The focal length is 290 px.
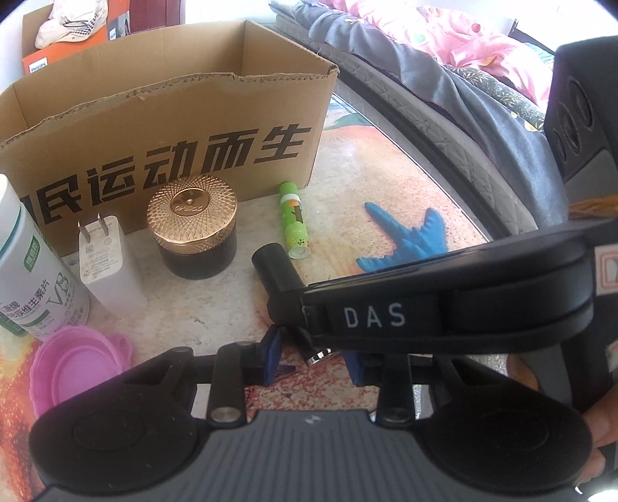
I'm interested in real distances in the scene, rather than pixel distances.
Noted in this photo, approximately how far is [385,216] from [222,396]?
0.215 meters

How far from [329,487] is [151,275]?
0.180 metres

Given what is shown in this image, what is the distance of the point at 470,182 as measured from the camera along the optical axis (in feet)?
1.590

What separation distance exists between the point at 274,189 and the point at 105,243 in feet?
0.461

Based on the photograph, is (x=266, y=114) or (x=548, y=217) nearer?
(x=266, y=114)

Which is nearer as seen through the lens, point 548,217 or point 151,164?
point 151,164

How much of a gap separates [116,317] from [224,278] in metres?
0.079

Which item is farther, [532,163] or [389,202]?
[532,163]

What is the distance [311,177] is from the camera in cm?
25.9

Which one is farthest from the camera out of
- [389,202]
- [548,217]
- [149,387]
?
[548,217]

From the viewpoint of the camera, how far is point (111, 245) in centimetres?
13.1

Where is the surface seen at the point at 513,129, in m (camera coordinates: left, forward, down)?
(-0.306, 0.320, -0.203)

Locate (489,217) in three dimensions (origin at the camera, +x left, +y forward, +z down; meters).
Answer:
(-0.327, 0.453, -0.086)

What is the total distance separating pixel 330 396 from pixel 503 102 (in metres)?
0.523

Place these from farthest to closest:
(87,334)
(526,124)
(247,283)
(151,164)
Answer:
(526,124), (247,283), (151,164), (87,334)

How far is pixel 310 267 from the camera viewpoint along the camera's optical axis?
20.3 centimetres

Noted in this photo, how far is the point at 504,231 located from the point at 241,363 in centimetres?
51.7

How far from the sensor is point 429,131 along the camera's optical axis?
1.742 feet

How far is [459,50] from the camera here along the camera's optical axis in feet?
1.643

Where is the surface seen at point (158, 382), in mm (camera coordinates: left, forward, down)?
(47, 74, 36)

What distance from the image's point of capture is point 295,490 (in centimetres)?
3.8

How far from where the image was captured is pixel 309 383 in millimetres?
158

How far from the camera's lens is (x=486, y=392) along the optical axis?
6.1cm
